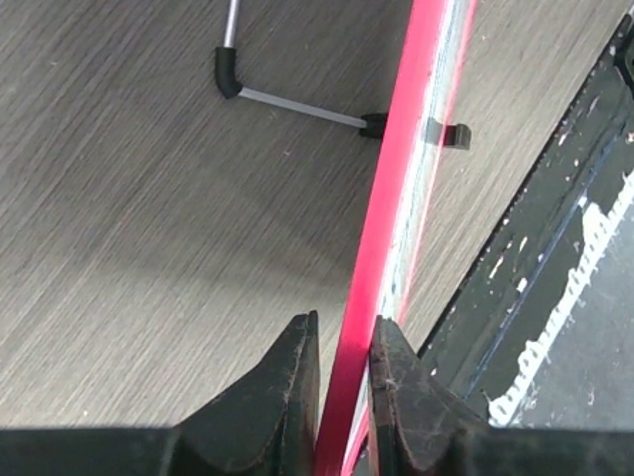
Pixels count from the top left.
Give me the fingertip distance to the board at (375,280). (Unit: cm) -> 3.2
